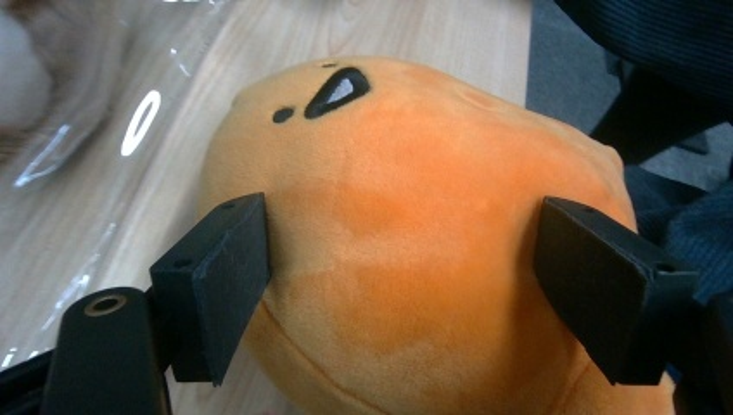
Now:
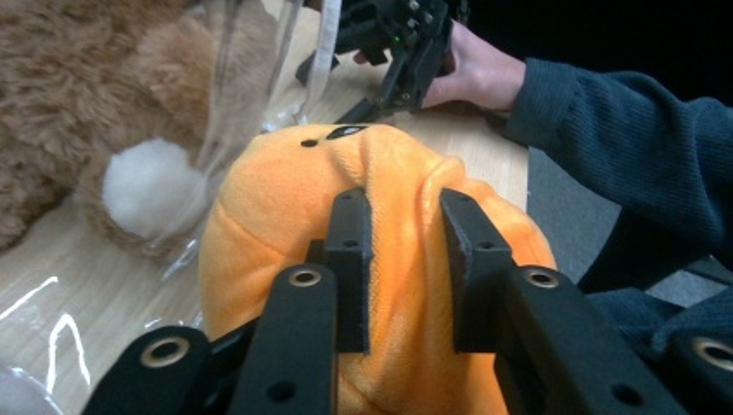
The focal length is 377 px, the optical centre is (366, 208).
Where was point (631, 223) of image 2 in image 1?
[641, 91]
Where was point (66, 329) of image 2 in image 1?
out of view
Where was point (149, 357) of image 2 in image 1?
on the gripper
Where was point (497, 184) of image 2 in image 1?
[491, 43]
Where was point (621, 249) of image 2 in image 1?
[622, 122]
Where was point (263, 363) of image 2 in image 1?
on the gripper
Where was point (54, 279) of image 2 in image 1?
out of view
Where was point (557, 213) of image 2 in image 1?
[543, 86]
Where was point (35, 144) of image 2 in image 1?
out of view
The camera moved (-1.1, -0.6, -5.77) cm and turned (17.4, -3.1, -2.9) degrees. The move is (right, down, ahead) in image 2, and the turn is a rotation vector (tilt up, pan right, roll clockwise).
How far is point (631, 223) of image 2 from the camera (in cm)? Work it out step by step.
Match in image 1: (641, 91)
Lens distortion: small
Corrected for the turn = (641, 91) rotated by (-17.4, 3.1, 2.9) degrees = (664, 221)
Disparity in x = 664 - 631 = 33 px
Pixels from centre = 664 - 366 = 298 px
Depth = (focal length · move right - pixels from centre · move ahead) / disparity = (377 · (-1.1) - 298 · (-5.77)) / 33 = (-414.7 - (-1719.46)) / 33 = 1304.76 / 33 = 39.5 cm
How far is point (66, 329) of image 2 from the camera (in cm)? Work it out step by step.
Match in image 1: out of view, so can't triangulate
Estimated depth ≈ 19.2 cm
